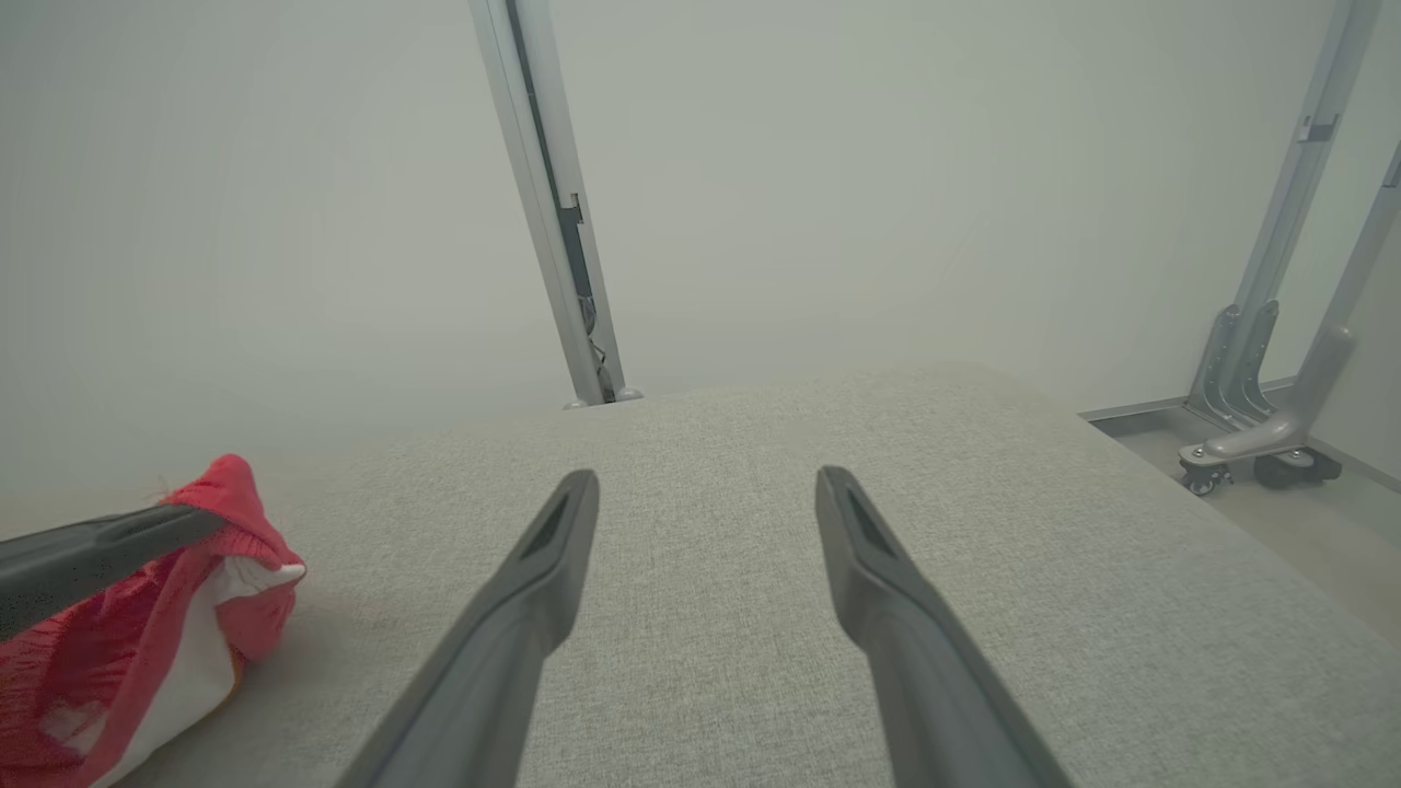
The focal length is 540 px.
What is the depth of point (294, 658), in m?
0.244
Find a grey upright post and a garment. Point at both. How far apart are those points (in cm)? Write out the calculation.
Grey upright post: at (548, 219), depth ~ 65.6 cm
Garment: at (234, 494), depth ~ 18.8 cm
Difference in the image plane ~ 28.7 cm
Depth difference = 65.6 - 18.8 = 46.8 cm
Straight-line distance = sqrt(difference in the image plane**2 + depth difference**2) = sqrt(28.7**2 + 46.8**2) = 54.9 cm
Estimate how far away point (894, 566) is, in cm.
8.1
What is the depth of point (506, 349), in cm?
72.0
